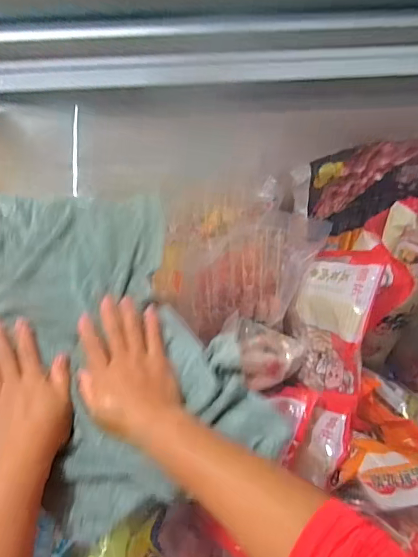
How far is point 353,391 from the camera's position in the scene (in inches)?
22.21

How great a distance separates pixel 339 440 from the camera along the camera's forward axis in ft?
1.79

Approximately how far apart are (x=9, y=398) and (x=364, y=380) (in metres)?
0.45

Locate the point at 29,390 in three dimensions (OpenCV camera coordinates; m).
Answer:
(-0.190, 0.119, 0.421)

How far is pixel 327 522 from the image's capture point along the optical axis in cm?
28.9

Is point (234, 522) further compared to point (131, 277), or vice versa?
point (131, 277)

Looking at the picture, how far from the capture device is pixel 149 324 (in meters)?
0.46

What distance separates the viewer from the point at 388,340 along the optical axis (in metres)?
0.79

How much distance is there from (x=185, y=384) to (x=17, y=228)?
0.28 m

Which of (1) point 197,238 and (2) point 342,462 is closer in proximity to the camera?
(2) point 342,462

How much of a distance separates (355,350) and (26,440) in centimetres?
41.2

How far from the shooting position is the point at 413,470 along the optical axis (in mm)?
479

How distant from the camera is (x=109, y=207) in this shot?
51.6 cm

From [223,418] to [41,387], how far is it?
197 mm

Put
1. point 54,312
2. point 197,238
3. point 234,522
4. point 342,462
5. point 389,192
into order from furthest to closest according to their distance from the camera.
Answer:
1. point 389,192
2. point 197,238
3. point 342,462
4. point 54,312
5. point 234,522

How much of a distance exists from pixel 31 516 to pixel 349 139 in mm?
724

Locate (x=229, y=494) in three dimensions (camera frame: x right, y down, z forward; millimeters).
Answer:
(18, 193, 350)

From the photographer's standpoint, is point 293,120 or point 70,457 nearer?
point 70,457

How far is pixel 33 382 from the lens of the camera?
0.43 m

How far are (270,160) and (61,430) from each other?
1.778 ft

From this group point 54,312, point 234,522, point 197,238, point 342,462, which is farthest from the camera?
point 197,238

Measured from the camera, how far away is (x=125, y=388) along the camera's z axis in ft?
1.35

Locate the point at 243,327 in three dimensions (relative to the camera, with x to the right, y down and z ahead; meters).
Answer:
(0.051, 0.079, 0.642)
